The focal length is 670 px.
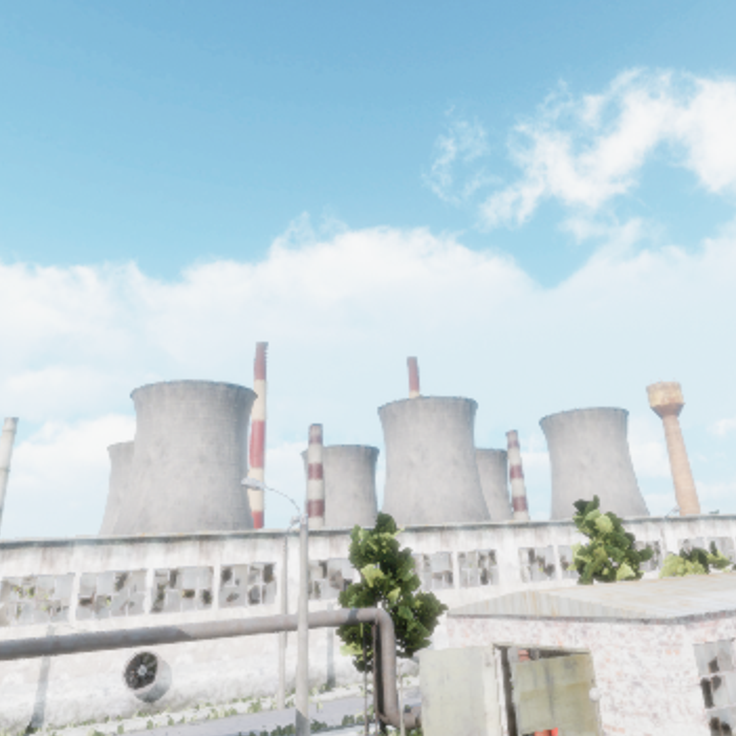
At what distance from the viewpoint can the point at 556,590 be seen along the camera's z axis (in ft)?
79.2

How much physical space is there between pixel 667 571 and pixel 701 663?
570cm

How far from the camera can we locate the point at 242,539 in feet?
159

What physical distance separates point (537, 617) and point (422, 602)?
33.4ft

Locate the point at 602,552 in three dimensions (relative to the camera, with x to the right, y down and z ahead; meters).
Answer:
(13.56, 10.14, 38.52)

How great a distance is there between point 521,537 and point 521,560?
13.1 ft

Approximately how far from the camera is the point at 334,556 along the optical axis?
50660mm

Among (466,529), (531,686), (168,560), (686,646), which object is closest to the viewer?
(686,646)

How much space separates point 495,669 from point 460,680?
4.55 ft

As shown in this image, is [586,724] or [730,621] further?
[586,724]

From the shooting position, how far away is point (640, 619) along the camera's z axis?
1970 cm

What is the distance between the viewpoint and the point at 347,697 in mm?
44801

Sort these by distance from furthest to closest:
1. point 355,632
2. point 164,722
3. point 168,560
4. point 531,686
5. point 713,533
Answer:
point 713,533, point 168,560, point 164,722, point 355,632, point 531,686

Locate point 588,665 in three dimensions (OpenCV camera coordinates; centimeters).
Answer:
(697, 897, 2156)

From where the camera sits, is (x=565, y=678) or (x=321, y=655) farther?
(x=321, y=655)

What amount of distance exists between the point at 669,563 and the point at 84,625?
1383 inches

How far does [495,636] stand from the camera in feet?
86.6

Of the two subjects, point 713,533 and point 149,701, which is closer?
point 149,701

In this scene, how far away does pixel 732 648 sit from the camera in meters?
19.5

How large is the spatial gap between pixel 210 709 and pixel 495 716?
21.6m

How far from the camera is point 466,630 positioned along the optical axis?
28.3 meters

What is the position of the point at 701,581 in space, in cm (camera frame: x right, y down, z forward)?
(1266, 783, 2531)

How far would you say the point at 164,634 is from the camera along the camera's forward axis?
90.1ft
